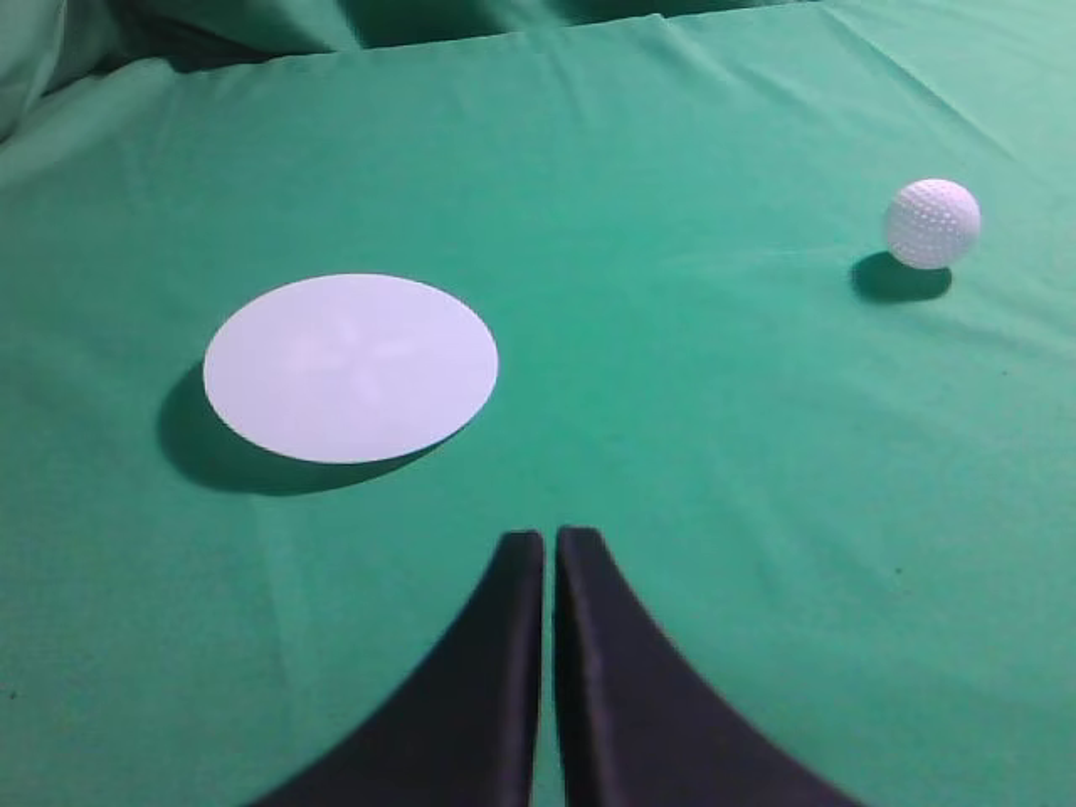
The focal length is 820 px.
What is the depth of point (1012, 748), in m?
0.22
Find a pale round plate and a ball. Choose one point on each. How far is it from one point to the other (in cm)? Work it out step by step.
Pale round plate: at (350, 369), depth ≈ 34.2 cm
Ball: at (933, 224), depth ≈ 35.8 cm
Offset across the image ≈ 25.5 cm
Depth offset = 35.8 - 34.2 = 1.6 cm
Total distance = sqrt(offset across the image^2 + depth offset^2) = sqrt(25.5^2 + 1.6^2) = 25.6 cm
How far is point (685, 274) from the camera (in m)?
0.39
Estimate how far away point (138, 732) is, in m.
0.23
